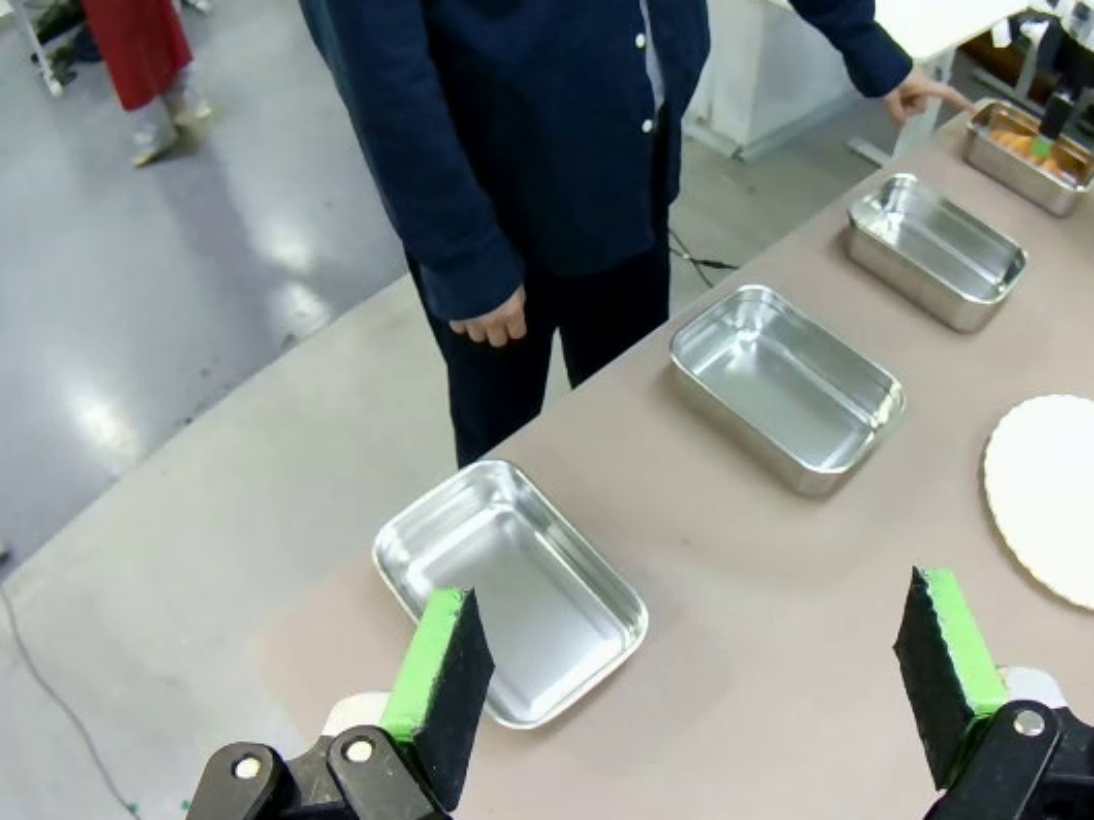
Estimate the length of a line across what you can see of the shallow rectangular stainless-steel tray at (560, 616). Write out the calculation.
Actual size: about 19.1 cm
Opposite edges: (432, 492), (589, 686)
Size in pixels = sqrt((589 - 432)^2 + (686 - 492)^2) = 250 px
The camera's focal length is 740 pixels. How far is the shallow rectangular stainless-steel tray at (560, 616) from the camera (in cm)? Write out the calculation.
Distance from the camera = focal length * actual size / size in pixels = 740 * 19.1 / 250 = 56.5 cm
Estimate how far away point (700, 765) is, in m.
0.493
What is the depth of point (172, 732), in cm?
127.0
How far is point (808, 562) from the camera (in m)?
0.589
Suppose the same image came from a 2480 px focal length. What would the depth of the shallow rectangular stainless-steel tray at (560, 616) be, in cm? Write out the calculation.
Distance from the camera = focal length * actual size / size in pixels = 2480 * 19.1 / 250 = 189.5 cm
